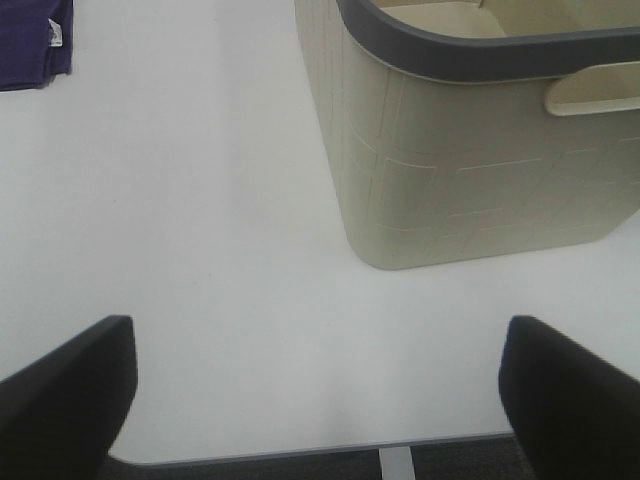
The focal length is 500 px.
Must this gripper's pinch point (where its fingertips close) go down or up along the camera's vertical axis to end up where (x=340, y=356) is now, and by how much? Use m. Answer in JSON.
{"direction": "down", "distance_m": 0.061}

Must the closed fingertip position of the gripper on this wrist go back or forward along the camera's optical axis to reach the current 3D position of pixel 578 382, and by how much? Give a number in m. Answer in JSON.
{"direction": "back", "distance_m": 0.030}

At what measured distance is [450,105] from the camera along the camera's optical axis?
0.702 feet

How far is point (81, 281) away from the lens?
0.370 m

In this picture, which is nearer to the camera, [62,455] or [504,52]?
[62,455]

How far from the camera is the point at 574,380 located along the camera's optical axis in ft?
0.302

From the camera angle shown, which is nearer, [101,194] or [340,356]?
[340,356]

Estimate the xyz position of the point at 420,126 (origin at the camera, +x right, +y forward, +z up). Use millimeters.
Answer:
(46, 229, 44)

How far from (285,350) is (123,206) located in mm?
180

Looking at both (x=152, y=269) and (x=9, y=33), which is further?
(x=9, y=33)

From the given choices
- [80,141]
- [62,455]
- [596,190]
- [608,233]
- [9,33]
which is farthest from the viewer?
[9,33]

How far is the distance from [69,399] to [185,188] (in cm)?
34.2

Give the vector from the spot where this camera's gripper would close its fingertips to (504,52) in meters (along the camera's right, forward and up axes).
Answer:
(0.069, 0.068, 0.095)

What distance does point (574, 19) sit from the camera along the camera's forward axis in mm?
425

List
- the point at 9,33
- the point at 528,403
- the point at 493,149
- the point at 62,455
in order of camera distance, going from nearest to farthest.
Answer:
the point at 62,455, the point at 528,403, the point at 493,149, the point at 9,33

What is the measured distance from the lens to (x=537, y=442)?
0.105 metres

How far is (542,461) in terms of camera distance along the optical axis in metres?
0.103

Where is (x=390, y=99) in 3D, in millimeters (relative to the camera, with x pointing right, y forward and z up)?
(31, 222, 55)

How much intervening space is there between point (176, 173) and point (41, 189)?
10.8 cm

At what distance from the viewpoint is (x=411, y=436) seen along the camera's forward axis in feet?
1.045

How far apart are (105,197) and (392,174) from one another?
0.843 feet

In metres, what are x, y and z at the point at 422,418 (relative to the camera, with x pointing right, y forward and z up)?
(0.066, 0.324, -0.126)

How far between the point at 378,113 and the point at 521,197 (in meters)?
0.119

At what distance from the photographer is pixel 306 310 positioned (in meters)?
0.363

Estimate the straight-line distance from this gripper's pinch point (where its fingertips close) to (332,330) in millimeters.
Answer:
239

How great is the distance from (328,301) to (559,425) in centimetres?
27.4

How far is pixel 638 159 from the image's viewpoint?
0.283 metres
